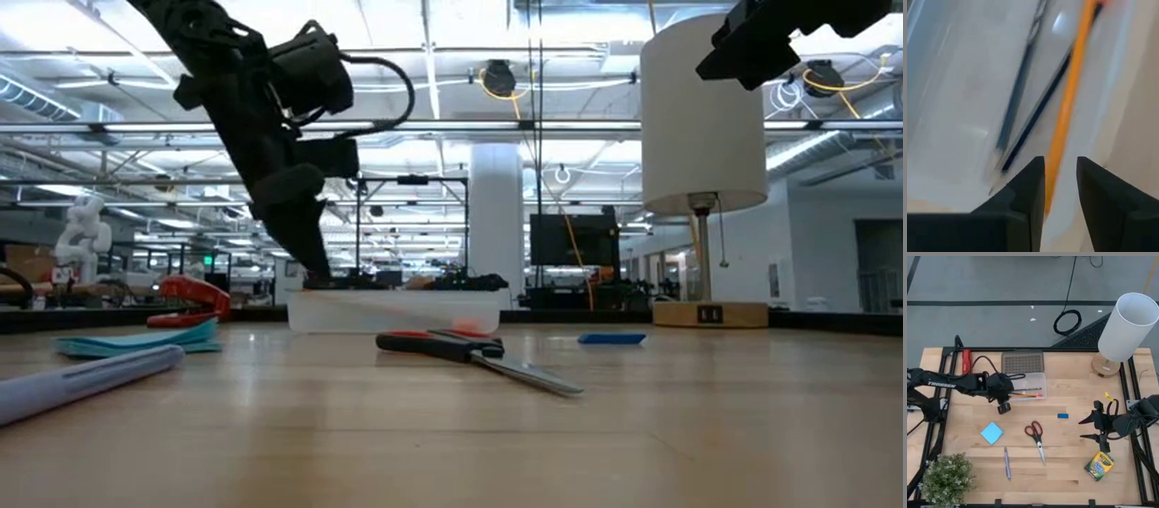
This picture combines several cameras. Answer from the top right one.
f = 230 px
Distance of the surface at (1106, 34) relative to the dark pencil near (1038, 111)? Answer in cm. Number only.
7.9
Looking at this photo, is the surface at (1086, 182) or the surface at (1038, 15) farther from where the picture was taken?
surface at (1038, 15)
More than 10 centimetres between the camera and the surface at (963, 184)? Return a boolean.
true
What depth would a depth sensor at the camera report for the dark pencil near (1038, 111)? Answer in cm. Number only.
16.3
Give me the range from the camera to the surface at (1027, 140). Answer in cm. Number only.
16.1
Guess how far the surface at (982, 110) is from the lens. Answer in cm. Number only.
16.7
